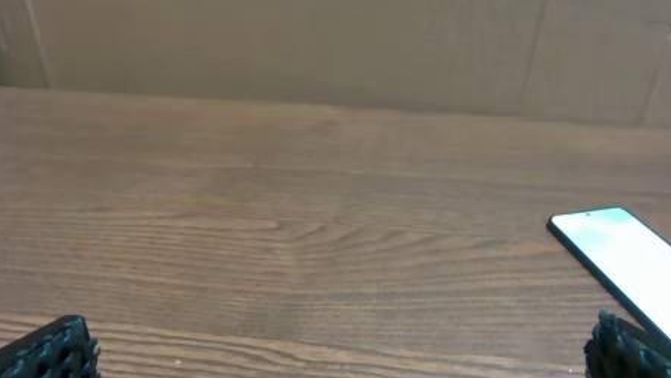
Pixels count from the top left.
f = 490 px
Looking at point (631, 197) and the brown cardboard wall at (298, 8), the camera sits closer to point (631, 197).
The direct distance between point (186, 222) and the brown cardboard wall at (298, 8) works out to 12.4 inches.
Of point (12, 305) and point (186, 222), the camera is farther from point (186, 222).
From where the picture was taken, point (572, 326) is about 12.6 inches away.
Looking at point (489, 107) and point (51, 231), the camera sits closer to point (51, 231).
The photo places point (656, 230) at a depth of 16.3 inches.
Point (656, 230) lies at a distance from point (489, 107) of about 10.1 inches.
